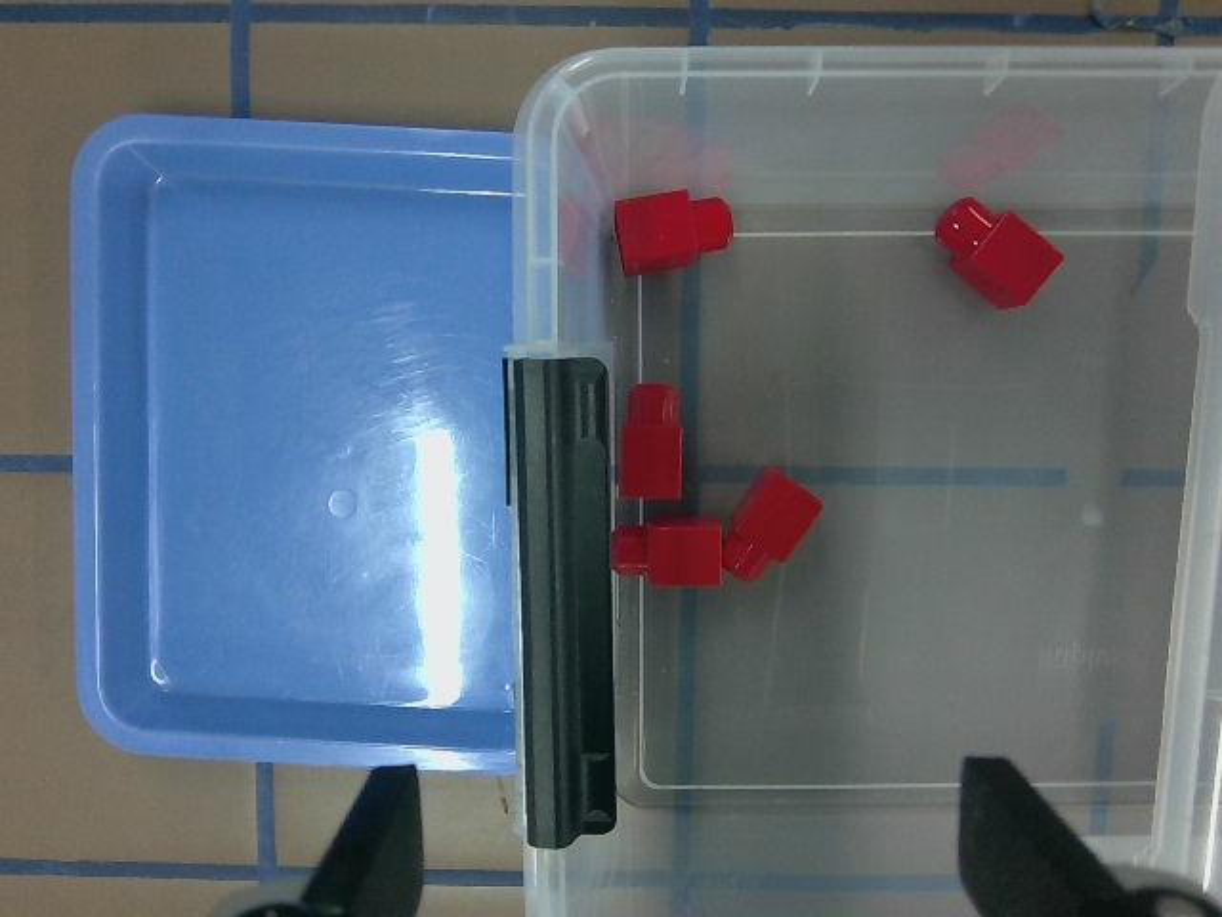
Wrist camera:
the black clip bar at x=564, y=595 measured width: 3.3 centimeters.
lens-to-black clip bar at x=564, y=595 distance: 30.5 centimeters.
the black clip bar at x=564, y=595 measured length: 17.2 centimeters.
